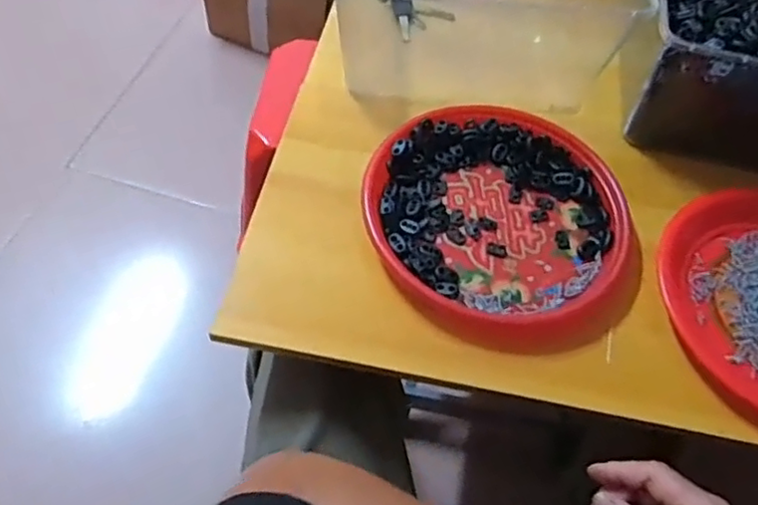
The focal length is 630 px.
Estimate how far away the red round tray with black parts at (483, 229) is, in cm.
57.9
